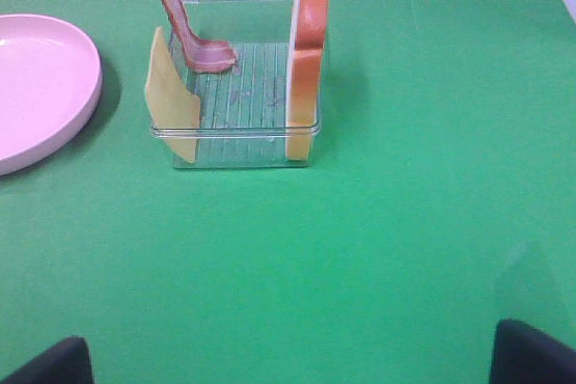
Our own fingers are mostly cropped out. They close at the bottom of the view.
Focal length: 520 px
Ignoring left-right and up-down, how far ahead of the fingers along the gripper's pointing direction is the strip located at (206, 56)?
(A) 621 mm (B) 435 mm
(B) 435 mm
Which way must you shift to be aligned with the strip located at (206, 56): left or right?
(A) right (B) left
(B) left
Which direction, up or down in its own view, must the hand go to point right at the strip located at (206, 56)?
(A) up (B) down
(A) up
